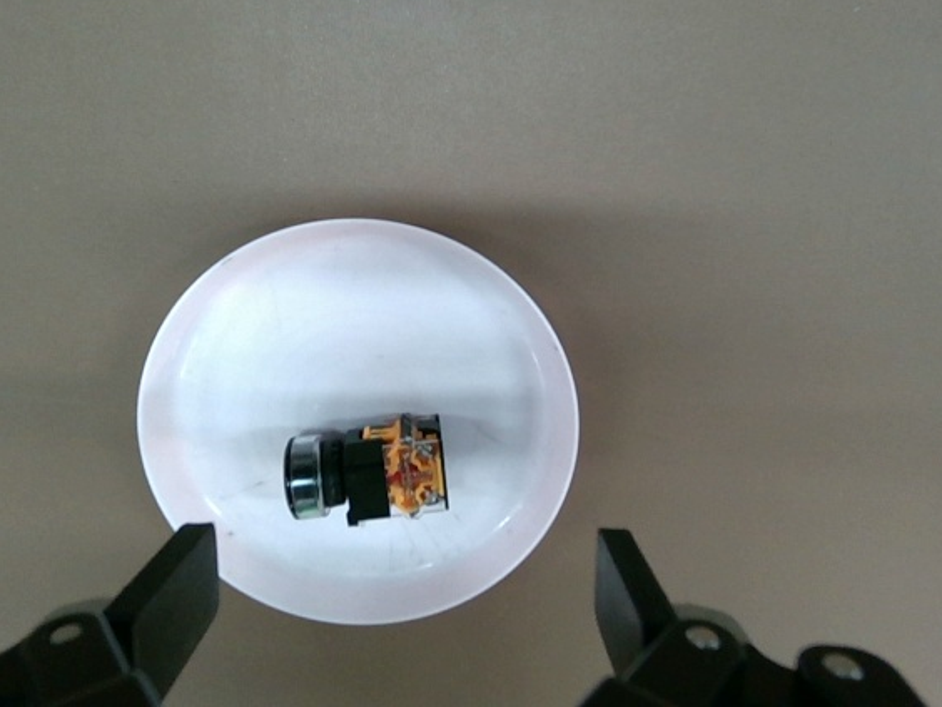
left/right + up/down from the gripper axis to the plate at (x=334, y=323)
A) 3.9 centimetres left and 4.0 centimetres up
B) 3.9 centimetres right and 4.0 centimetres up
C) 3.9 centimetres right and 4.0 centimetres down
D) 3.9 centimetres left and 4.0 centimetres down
A) 3.9 centimetres left and 4.0 centimetres up
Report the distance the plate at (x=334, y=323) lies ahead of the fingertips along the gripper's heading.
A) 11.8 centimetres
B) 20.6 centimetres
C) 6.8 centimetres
A) 11.8 centimetres
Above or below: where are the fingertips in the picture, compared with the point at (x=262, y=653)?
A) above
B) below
A) above
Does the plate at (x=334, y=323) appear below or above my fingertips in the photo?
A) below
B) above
B) above
